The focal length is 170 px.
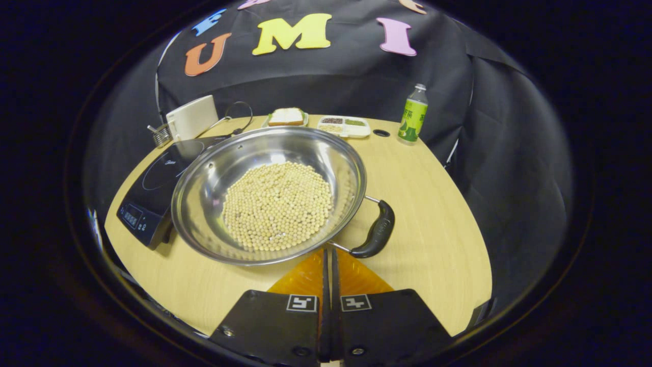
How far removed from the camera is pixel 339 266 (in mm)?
111

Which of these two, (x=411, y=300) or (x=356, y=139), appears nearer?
(x=411, y=300)

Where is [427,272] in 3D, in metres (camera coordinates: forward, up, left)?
(0.159, -0.129, -0.133)

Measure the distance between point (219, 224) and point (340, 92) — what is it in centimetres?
67.7

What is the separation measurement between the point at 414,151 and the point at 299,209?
1.171ft

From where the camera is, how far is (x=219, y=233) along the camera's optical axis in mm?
176

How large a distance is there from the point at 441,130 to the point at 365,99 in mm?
425

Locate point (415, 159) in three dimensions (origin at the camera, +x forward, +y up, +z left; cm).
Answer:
(36.0, 8.0, -22.1)

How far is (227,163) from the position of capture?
0.254 metres

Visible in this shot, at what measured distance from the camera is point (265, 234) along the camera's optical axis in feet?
0.615

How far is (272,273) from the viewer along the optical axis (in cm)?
16.4

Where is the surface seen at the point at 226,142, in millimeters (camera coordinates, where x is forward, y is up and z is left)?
(250, 93, 186)

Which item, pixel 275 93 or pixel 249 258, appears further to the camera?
pixel 275 93

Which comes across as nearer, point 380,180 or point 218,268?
point 218,268

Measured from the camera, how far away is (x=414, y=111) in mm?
336

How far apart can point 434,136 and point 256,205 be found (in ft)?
2.802

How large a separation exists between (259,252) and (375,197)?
0.199m

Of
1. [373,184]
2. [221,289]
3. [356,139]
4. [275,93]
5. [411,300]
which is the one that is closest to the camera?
[411,300]

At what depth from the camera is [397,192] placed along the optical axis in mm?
274

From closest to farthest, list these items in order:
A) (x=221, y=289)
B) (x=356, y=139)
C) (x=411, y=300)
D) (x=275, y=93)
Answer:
(x=411, y=300), (x=221, y=289), (x=356, y=139), (x=275, y=93)

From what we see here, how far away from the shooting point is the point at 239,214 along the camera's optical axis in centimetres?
20.6

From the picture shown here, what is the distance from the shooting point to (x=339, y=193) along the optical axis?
8.84 inches

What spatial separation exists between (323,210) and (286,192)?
0.213ft
